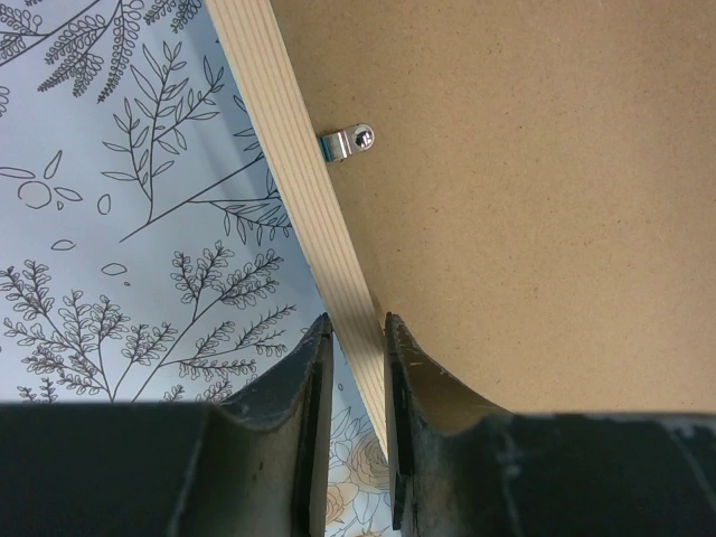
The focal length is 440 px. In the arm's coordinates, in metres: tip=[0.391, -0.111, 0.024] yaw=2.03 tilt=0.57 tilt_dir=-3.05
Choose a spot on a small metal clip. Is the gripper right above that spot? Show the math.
Small metal clip: at (356, 139)
Going straight down, the gripper lands at: (358, 327)
Gap right in the image ≈ 0.001 m
Gap up in the image ≈ 0.061 m
Image right, in the arm's axes = (cos(yaw), sin(yaw)) = (cos(2.03), sin(2.03)) = (-0.443, 0.896)
Image up, in the arm's axes = (-sin(yaw), cos(yaw)) = (-0.896, -0.443)
Move = gap right × image right + gap up × image up = 0.001 × (-0.443, 0.896) + 0.061 × (-0.896, -0.443) = (-0.055, -0.026) m
Goal = tip + move = (0.391, -0.111) + (-0.055, -0.026) = (0.336, -0.137) m
Distance to move = √((-0.055)² + (-0.026)²) = 0.061 m
Lined up (within 0.02 m)? 0.061 ≥ 0.02, so no
